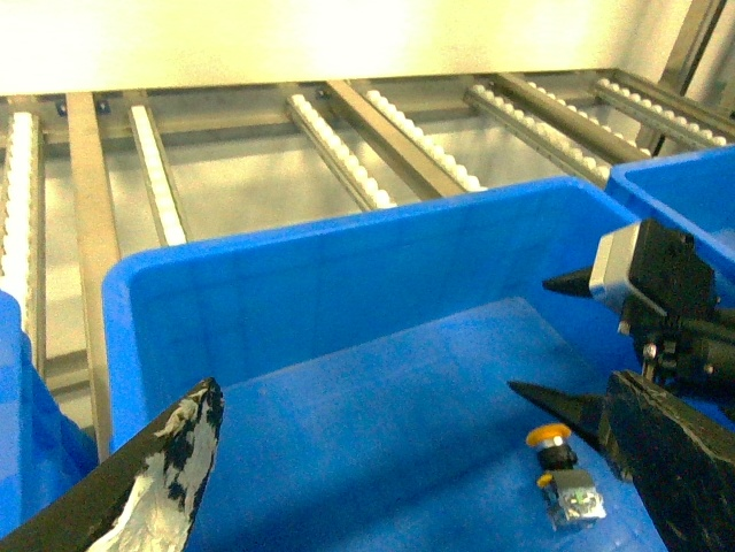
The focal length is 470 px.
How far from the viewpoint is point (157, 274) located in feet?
0.99

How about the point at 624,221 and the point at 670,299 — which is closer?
the point at 670,299

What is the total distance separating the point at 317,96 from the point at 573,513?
0.87 metres

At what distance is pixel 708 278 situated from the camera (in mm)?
246

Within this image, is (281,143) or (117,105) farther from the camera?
(281,143)

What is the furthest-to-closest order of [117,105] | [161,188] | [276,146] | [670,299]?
[276,146]
[117,105]
[161,188]
[670,299]

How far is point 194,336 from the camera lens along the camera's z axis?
0.35 m

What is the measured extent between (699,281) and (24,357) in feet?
1.17

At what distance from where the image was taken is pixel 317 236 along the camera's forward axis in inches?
13.65

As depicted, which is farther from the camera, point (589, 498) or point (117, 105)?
point (117, 105)

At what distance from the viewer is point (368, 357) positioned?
1.538 feet

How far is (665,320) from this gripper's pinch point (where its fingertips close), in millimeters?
190

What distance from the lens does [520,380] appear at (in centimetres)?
47.9

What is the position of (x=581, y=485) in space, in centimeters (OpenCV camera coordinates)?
(16.1, 15.9, 36.6)

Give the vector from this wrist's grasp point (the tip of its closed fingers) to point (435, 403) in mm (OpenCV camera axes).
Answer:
(46, 91, 347)

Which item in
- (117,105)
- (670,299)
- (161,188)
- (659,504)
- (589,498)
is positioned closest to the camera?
(659,504)

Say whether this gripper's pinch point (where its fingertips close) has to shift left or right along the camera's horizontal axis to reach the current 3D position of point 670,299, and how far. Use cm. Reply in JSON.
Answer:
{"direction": "right", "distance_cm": 13.8}

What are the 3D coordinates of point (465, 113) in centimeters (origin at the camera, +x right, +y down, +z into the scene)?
(21.7, -43.0, 115.2)

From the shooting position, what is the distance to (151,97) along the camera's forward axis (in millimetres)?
826

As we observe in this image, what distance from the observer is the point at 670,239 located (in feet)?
0.80

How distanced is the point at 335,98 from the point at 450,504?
0.79 meters

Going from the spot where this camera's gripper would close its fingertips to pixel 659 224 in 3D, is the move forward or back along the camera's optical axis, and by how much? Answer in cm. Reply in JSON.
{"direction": "forward", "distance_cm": 14.1}

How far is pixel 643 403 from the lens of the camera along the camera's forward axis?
0.292 ft

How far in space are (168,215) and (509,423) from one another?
50.3 cm

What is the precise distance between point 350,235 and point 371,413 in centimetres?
17.2

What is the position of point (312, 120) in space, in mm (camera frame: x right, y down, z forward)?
(-123, -312, 871)

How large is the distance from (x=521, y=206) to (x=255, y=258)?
25.7 centimetres
